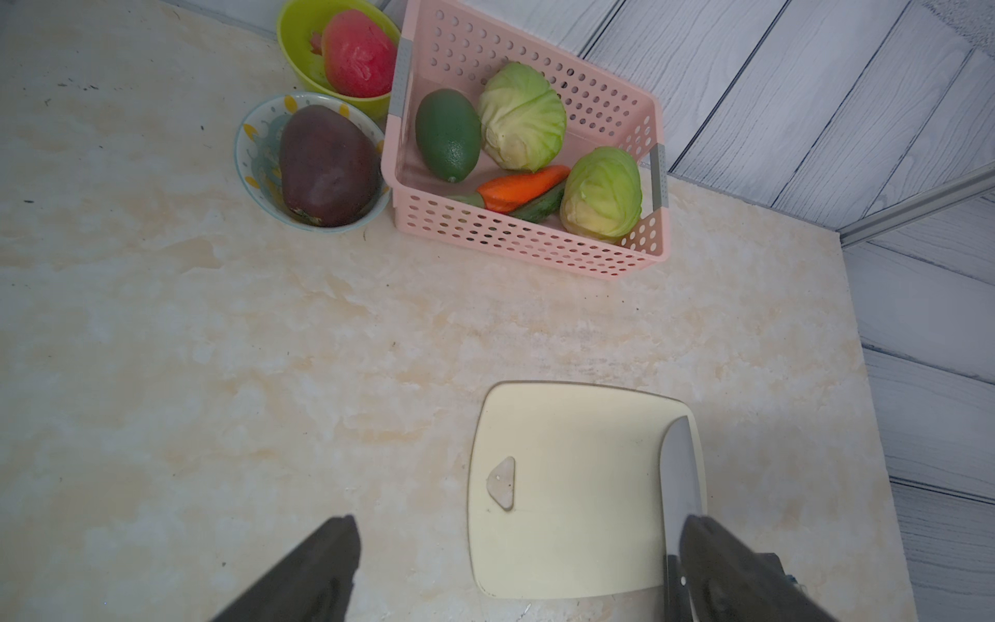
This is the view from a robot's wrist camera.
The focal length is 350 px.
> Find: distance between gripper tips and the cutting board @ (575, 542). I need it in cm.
31.0 cm.
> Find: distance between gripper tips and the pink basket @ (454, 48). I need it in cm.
43.0 cm.
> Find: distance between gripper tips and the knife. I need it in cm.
40.1 cm.
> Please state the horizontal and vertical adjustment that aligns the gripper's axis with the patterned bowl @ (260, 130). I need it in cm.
Left 20.1 cm / up 8.9 cm.
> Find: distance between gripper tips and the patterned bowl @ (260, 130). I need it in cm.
34.0 cm.
